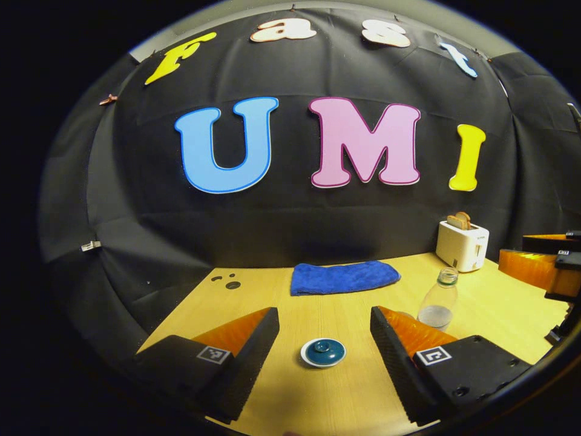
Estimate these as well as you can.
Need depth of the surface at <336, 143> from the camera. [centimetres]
Approximately 50.2cm.

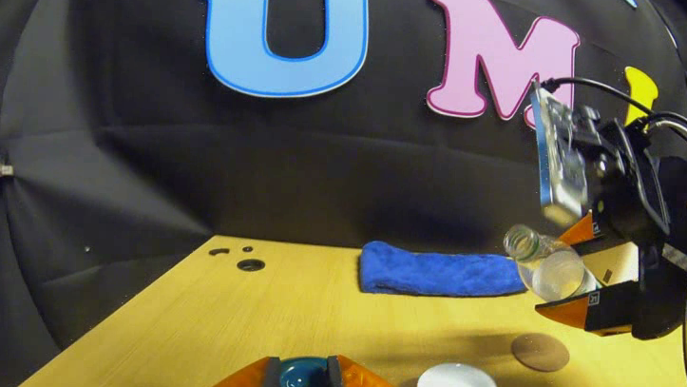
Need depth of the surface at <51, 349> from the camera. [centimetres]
Approximately 35.3cm.

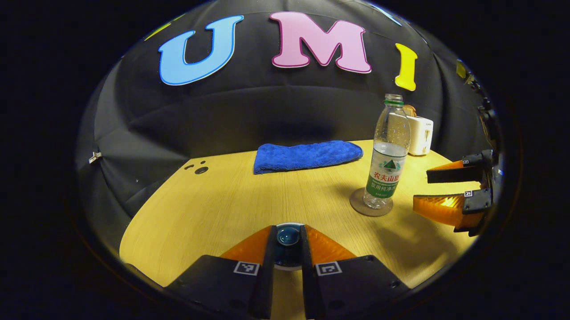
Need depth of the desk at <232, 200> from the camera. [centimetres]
Approximately 30.0cm.

